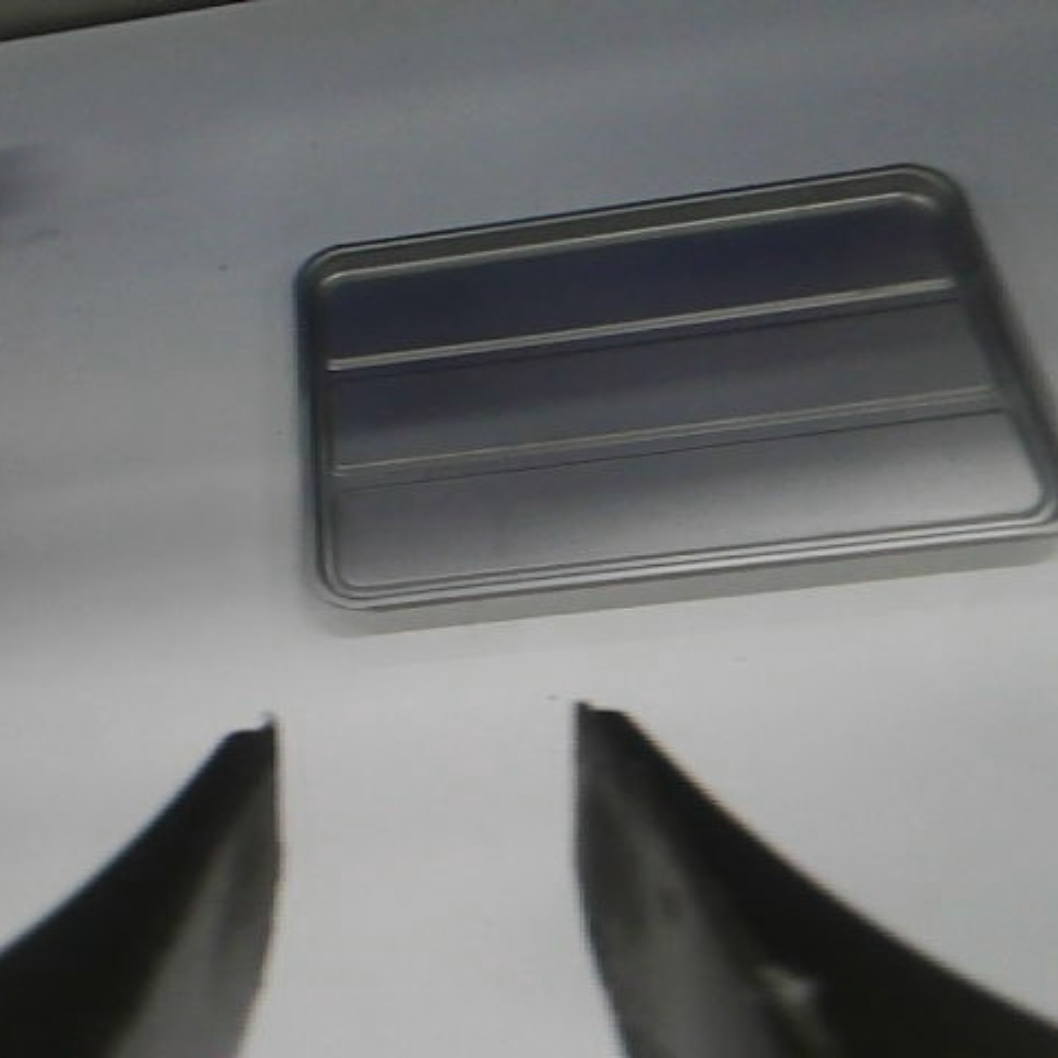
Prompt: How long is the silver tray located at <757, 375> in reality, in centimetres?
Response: 23.3 centimetres

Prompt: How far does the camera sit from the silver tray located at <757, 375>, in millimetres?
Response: 365 millimetres

